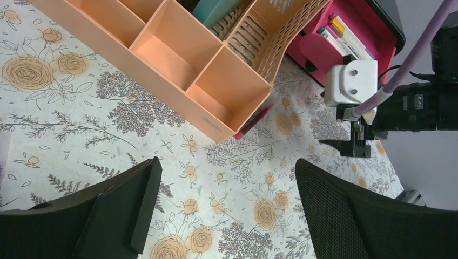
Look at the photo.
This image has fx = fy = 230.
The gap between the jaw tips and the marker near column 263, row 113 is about 26.0cm.
